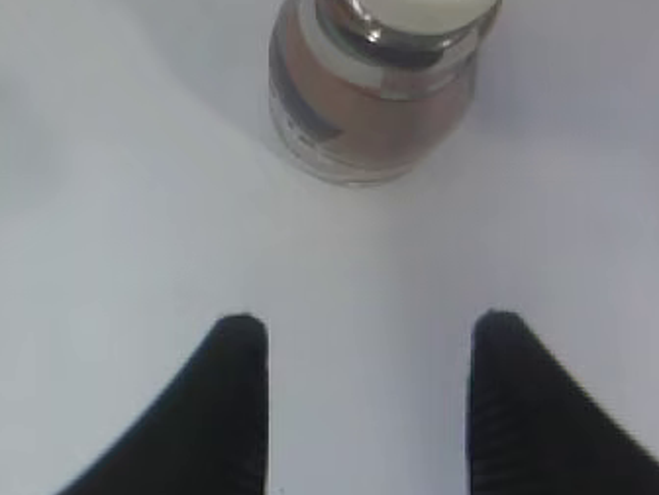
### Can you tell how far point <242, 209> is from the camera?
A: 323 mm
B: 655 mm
A: 323 mm

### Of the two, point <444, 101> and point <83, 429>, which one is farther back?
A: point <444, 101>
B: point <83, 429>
B: point <83, 429>

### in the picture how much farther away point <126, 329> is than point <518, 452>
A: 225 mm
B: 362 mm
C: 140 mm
A: 225 mm

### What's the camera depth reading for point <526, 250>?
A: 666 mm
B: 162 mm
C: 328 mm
C: 328 mm

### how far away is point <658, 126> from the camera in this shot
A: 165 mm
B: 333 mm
B: 333 mm

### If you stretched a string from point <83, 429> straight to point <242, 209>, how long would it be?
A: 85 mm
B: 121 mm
A: 85 mm

